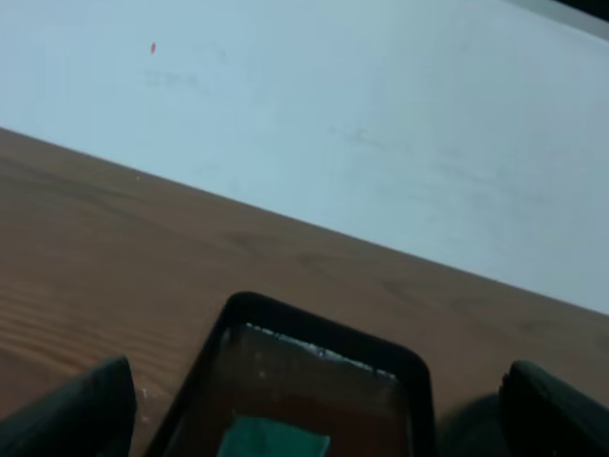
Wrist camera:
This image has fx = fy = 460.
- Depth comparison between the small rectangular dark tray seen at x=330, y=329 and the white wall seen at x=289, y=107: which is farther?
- The white wall.
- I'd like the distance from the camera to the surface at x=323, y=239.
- 0.618 m.
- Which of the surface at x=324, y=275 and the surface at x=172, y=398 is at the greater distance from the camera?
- The surface at x=324, y=275.
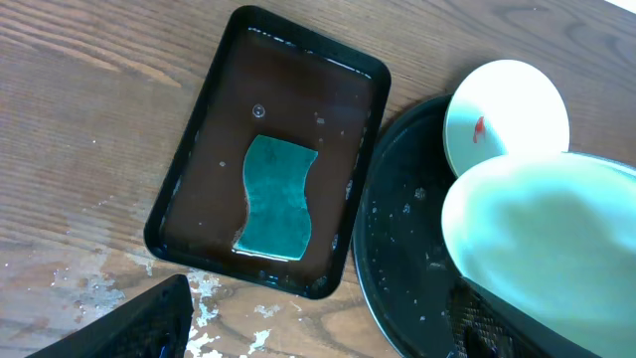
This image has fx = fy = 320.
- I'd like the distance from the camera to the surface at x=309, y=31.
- 0.358 m.
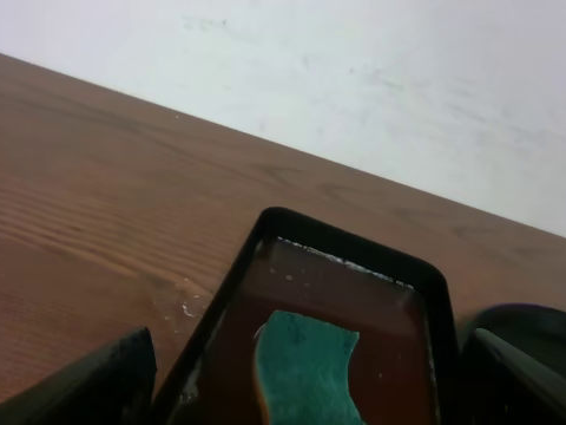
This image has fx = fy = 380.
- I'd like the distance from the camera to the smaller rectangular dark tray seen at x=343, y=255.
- 0.376 m.
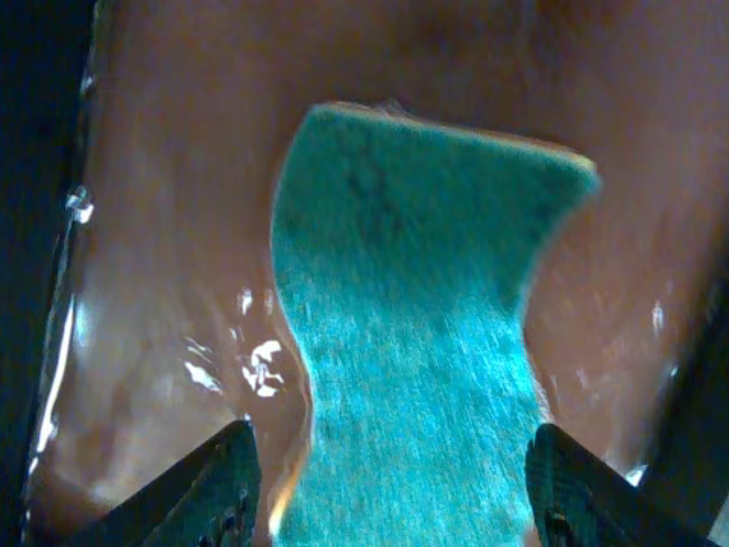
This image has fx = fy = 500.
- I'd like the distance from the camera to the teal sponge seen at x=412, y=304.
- 0.137 m.
